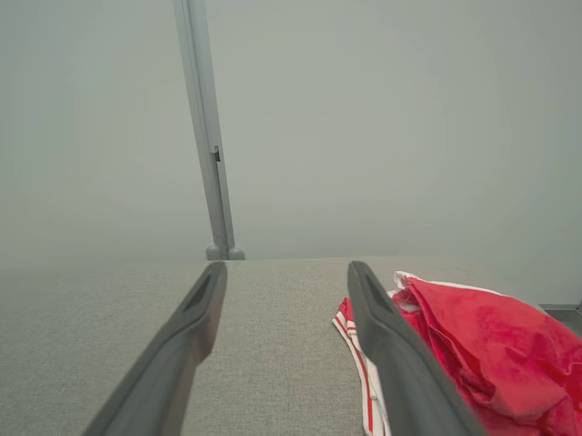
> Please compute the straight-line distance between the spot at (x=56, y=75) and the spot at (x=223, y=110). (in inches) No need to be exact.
Close to 15 inches.
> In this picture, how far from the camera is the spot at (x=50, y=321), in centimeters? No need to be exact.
It's about 34 centimeters away.
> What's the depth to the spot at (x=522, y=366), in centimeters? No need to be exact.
About 23 centimeters from the camera.
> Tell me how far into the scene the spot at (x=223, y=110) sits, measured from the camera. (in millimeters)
670 millimeters.
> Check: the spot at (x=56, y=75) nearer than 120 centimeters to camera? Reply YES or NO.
YES
